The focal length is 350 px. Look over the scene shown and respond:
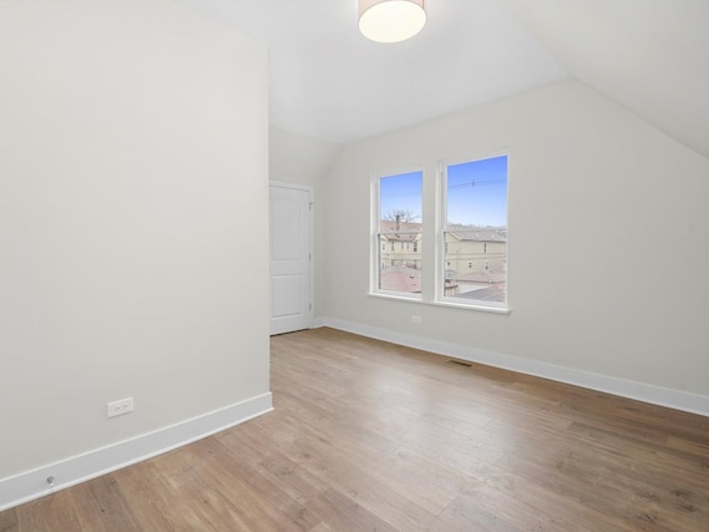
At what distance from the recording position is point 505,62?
9.67ft

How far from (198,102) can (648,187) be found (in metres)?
3.49

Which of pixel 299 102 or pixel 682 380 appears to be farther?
pixel 299 102

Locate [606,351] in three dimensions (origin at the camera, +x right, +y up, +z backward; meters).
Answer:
(2.20, -0.75, -3.06)

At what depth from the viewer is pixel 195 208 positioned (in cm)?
229

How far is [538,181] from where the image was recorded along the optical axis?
3.39 metres

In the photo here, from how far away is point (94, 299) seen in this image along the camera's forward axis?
6.23ft

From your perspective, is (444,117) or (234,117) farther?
(444,117)

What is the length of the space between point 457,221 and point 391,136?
1.46 meters

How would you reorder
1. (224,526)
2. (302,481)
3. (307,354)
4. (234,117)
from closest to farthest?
(224,526), (302,481), (234,117), (307,354)

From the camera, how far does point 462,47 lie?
277 centimetres

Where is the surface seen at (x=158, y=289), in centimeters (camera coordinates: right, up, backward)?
(-123, -15, -215)

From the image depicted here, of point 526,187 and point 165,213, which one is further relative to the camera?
point 526,187

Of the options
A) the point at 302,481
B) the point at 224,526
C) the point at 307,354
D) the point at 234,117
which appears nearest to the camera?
the point at 224,526

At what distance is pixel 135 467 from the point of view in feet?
6.50

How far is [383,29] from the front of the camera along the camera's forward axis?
215 cm

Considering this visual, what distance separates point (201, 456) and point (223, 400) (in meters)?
0.41

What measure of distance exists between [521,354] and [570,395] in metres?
0.61

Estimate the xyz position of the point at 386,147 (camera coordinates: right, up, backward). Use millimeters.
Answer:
(429, 1584, -4633)

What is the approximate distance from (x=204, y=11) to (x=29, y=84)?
117 centimetres

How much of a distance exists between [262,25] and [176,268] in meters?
1.83

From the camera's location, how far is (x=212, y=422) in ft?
7.79

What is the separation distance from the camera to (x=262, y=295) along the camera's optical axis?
8.73ft
